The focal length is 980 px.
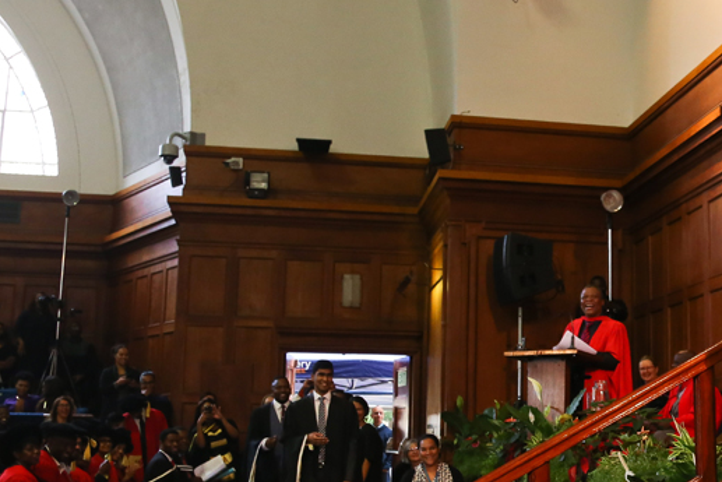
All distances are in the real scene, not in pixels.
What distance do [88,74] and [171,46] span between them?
2.17m

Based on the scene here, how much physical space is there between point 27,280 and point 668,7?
861 cm

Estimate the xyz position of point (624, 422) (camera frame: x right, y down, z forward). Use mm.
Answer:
(1273, 875, 4592)

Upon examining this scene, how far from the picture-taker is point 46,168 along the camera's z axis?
13579 millimetres

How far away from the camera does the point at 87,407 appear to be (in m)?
11.7

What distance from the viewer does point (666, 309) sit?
794 centimetres

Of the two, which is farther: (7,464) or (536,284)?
(536,284)

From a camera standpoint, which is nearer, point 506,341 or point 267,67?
point 506,341

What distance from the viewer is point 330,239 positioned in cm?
1101

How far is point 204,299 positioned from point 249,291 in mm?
478

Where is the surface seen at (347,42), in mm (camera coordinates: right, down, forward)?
(-129, -2188, 11254)

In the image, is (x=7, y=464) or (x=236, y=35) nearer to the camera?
(x=7, y=464)

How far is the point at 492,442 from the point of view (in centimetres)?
594

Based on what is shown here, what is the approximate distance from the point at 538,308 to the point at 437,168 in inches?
67.4

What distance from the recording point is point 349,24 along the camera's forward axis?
37.0 feet

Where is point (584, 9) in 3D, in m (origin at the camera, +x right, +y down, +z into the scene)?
(2.09, -2.15, 9.17)

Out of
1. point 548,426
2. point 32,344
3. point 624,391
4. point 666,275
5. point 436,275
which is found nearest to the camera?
point 548,426

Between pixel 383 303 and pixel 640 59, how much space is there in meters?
3.84

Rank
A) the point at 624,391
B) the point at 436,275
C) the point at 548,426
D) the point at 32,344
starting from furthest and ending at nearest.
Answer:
the point at 32,344 → the point at 436,275 → the point at 624,391 → the point at 548,426

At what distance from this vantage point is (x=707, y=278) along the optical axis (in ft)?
23.5

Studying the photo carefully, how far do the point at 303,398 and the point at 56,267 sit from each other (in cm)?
663

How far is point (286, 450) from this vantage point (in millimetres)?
7294

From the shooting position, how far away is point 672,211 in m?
7.96
